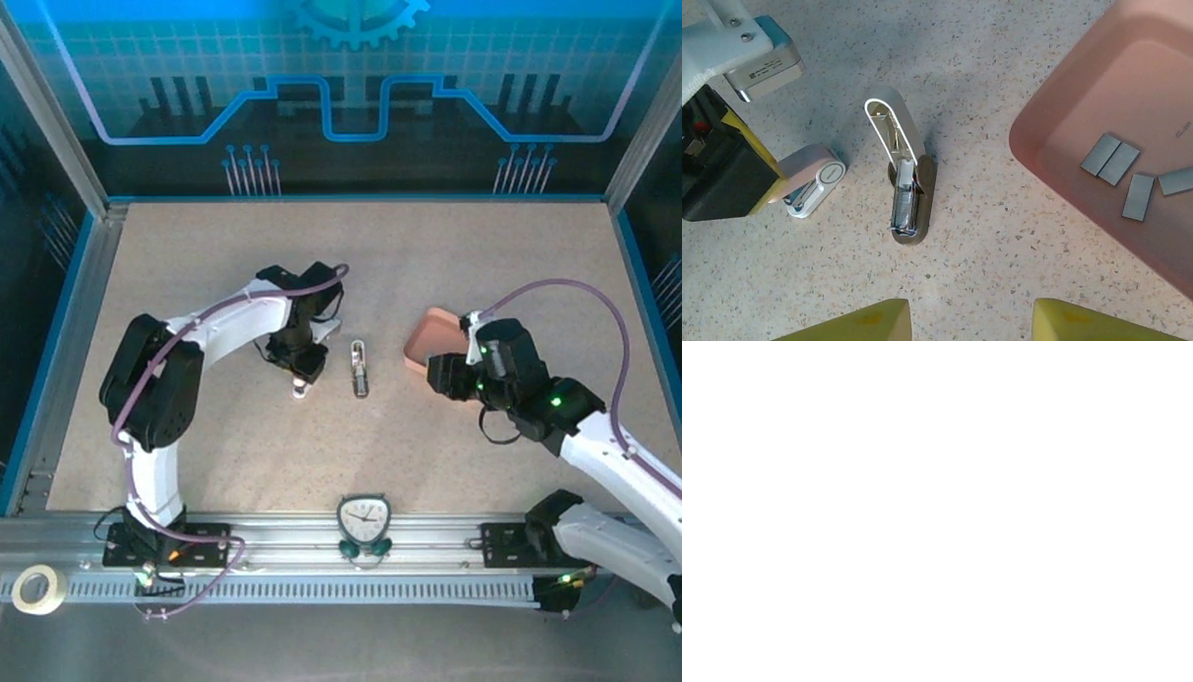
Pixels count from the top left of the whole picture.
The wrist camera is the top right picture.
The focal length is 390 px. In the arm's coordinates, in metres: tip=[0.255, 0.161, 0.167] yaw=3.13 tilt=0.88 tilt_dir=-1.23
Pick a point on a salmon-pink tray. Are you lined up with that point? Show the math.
Salmon-pink tray: pixel (1062, 172)
Where the gripper would land if lowered vertically: (1073, 315)
Offset right in the image ~ 0.002 m
Offset up in the image ~ 0.089 m
Image right, in the arm's axes = (cos(yaw), sin(yaw)) = (cos(3.13), sin(3.13)) = (-1.000, 0.012)
Image up, in the arm's axes = (-sin(yaw), cos(yaw)) = (-0.012, -1.000)
Move = offset right * image right + offset up * image up = 0.002 * (-1.000, 0.012) + 0.089 * (-0.012, -1.000) = (-0.003, -0.089) m
Target = tip + move = (0.255, 0.161) + (-0.003, -0.089) = (0.252, 0.072) m
Length of the move = sqrt((-0.003)**2 + (-0.089)**2) = 0.089 m
Lined up (within 0.02 m)? 0.089 >= 0.02, so no
